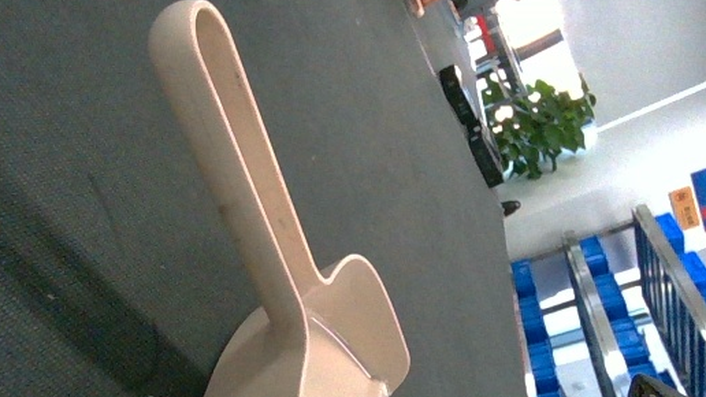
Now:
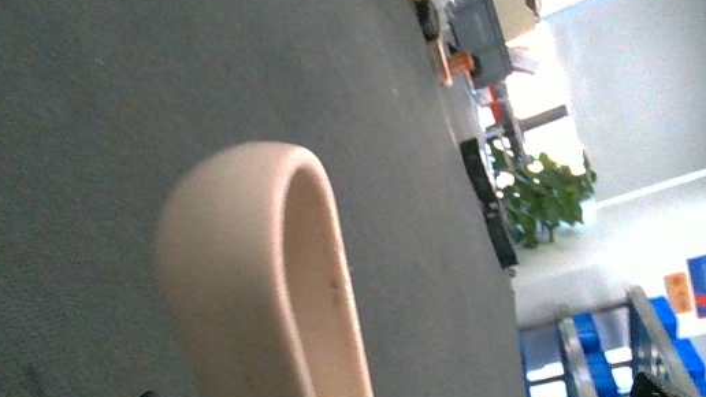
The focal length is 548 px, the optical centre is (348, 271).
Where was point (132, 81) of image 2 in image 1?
[128, 10]
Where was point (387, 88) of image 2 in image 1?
[348, 17]
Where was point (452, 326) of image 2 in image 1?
[423, 222]
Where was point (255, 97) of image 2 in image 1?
hidden
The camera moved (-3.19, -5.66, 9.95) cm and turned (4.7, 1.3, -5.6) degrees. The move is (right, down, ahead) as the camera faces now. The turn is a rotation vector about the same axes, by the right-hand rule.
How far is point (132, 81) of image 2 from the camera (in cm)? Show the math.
In image 1: (128, 10)
Lens distortion: small
With the camera's turn undone = (128, 10) rotated by (-4.7, -1.3, 5.6) degrees = (145, 41)
Parallax in y = 41 - 81 = -40 px
Pixels from centre = 41 - 271 = -230 px
Depth = (focal length · move down - pixels from centre · move ahead) / parallax = (548 · (-5.66) - (-230) · 9.95) / (-40) = (-3101.68 - (-2288.5)) / (-40) = -813.18 / (-40) = 20.3 cm
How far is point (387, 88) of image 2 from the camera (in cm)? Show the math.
In image 1: (348, 17)
Lens distortion: small
With the camera's turn undone = (348, 17) rotated by (-4.7, -1.3, 5.6) degrees = (358, 70)
Parallax in x = 358 - 387 = -29 px
Pixels from centre = 358 - 348 = 10 px
Depth = (focal length · move right - pixels from centre · move ahead) / parallax = (548 · (-3.19) - 10 · 9.95) / (-29) = (-1748.12 - 99.5) / (-29) = -1847.62 / (-29) = 63.7 cm
